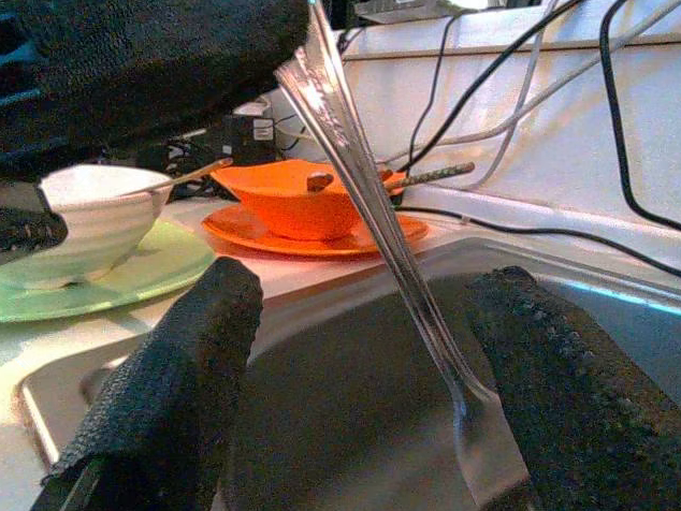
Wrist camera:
Measured from the camera, the point at (205, 370) is 6.8 centimetres away.
Of the point at (310, 228) and the point at (92, 275), the shallower in depth is the point at (92, 275).
Of the point at (257, 126) and the point at (632, 287), the more remote from the camera is the point at (257, 126).
